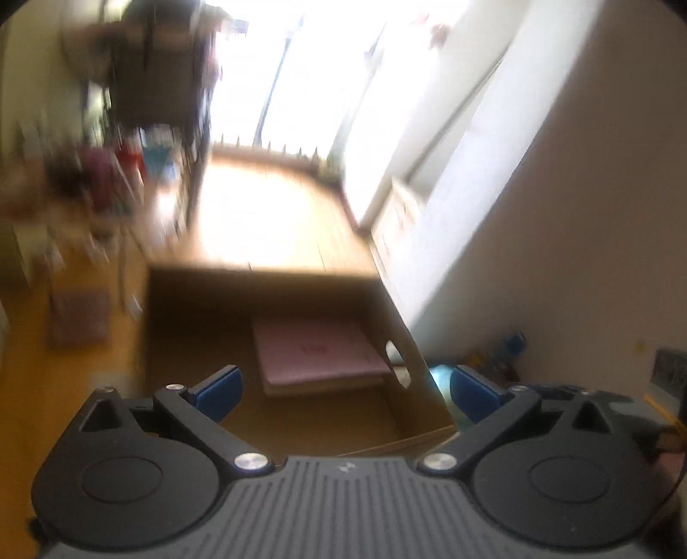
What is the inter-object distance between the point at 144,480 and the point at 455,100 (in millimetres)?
1844

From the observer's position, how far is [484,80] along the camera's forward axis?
52.06 inches

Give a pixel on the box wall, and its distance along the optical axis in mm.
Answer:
(420, 383), 440 mm

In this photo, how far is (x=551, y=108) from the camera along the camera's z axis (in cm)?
61.0

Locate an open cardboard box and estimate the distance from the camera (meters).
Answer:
(193, 310), 0.457 meters

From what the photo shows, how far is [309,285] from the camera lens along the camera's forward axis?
502 mm

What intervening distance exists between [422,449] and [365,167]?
6.075 ft

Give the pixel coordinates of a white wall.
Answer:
[579,216]

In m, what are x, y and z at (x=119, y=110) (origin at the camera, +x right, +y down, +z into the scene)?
(-0.933, -0.751, 0.913)

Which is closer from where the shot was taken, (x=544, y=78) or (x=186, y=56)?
(x=544, y=78)

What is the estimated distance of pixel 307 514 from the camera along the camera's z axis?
0.150 feet

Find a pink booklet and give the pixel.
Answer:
[317,349]

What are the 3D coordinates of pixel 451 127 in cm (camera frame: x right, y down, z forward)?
(55.3, -90.1, 152.1)

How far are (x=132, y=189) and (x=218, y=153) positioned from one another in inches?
64.43

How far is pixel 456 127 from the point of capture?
1.490m

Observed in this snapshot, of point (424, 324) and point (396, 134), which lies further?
point (396, 134)

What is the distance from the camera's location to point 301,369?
1.491ft

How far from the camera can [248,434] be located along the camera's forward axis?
1.246 ft

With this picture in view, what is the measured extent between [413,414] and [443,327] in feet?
2.635

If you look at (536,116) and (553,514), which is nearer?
(553,514)

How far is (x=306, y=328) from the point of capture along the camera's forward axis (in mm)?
533
